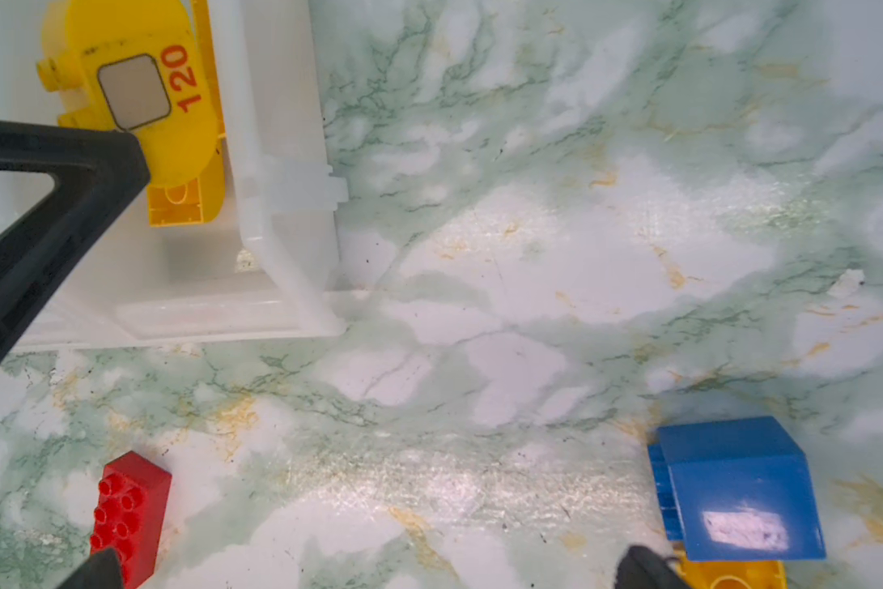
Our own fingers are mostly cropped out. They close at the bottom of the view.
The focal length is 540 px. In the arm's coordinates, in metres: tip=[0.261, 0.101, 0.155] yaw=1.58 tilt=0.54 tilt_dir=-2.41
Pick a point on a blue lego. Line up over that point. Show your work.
Blue lego: pixel (741, 485)
Spot straight below the gripper: (488, 371)
Error right in the image ≈ 0.084 m
Error up in the image ≈ -0.020 m
Image right, in the arm's axes = (cos(yaw), sin(yaw)) = (cos(1.58), sin(1.58)) = (-0.009, 1.000)
Image up, in the arm's axes = (-sin(yaw), cos(yaw)) = (-1.000, -0.009)
Move = error right * image right + error up * image up = 0.084 * (-0.009, 1.000) + (-0.020) * (-1.000, -0.009) = (0.019, 0.084) m
Goal = tip + move = (0.261, 0.101) + (0.019, 0.084) = (0.280, 0.185) m
Length of the move = sqrt(0.019^2 + 0.084^2) = 0.086 m
Already lined up (within 0.02 m)? 0.086 >= 0.02, so no
